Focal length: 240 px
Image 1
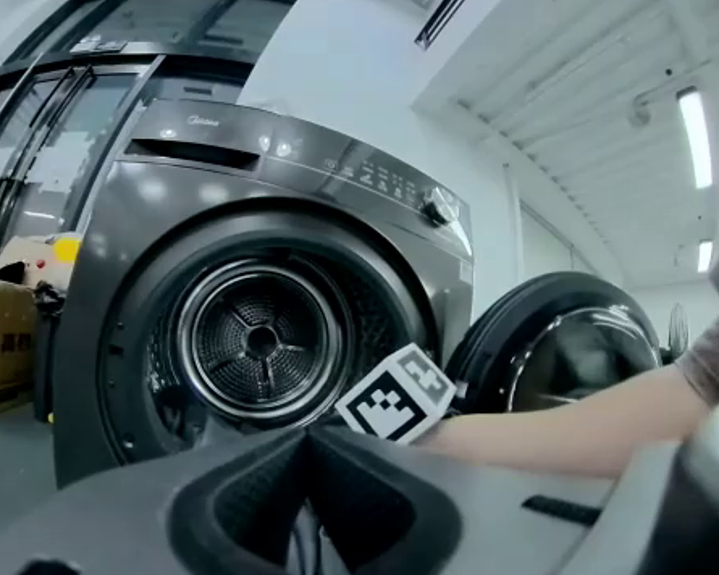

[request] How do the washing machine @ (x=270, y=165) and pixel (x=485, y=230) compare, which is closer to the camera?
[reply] the washing machine @ (x=270, y=165)
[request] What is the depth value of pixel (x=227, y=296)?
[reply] 668 millimeters
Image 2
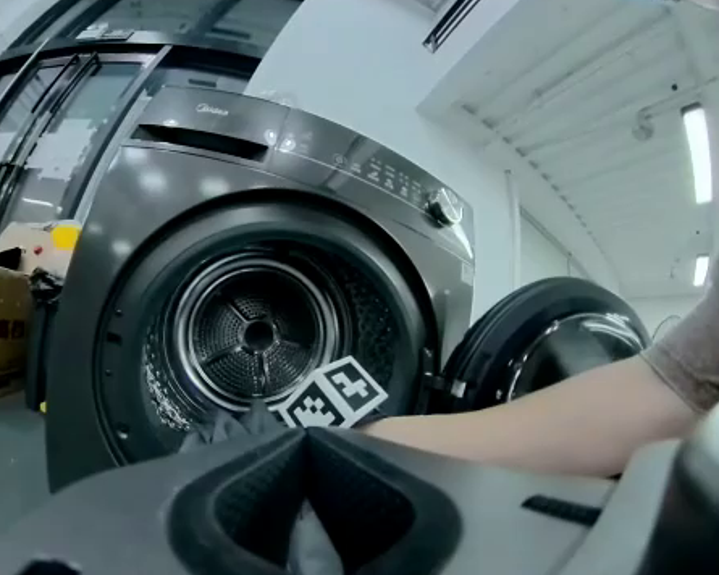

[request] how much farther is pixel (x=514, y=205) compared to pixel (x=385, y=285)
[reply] 1839 millimeters
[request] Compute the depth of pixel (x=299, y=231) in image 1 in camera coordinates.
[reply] 304 millimeters
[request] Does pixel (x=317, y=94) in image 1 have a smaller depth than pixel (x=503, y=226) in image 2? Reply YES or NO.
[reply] YES
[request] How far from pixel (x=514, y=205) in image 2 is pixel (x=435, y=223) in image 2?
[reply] 2351 millimeters
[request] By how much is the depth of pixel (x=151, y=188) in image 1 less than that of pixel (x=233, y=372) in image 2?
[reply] 423 millimeters
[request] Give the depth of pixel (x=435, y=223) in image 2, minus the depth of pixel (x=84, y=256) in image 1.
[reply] 224 millimeters
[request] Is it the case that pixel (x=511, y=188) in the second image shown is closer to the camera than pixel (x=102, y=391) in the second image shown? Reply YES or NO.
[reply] NO
